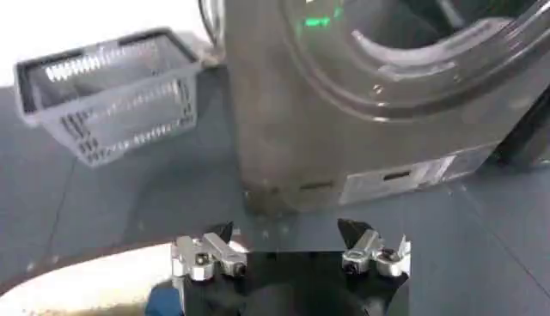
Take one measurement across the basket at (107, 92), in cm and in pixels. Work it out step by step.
True size ≈ 30.9 cm
Opposite edges: (98, 44), (126, 152)
Apparent size = √((126 - 98)² + (152 - 44)²) = 112 px
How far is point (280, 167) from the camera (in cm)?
55.4
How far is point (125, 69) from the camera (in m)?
0.843
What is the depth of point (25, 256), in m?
0.613
